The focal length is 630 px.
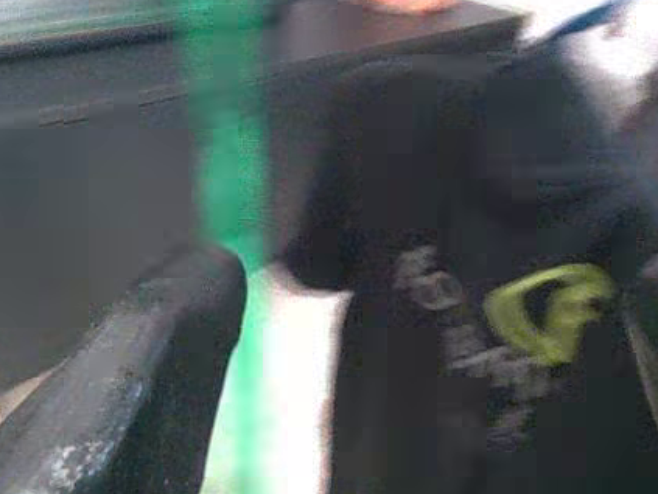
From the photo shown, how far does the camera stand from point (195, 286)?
0.084 meters

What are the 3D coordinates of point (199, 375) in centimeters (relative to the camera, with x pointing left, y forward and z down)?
(1.6, 8.1, 1.6)

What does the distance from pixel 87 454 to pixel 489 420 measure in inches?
13.81

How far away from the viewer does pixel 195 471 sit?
8.1 cm

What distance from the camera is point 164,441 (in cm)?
7.0

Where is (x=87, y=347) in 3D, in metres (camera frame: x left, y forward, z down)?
(0.026, 0.070, 0.011)

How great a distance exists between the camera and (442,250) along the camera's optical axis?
14.11 inches

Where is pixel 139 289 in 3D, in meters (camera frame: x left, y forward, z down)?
(0.023, 0.080, 0.005)

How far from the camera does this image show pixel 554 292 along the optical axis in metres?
0.311

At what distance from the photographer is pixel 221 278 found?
0.091 meters

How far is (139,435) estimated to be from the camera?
64 mm

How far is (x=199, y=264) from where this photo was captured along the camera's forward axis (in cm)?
9.0

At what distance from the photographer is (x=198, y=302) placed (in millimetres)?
81
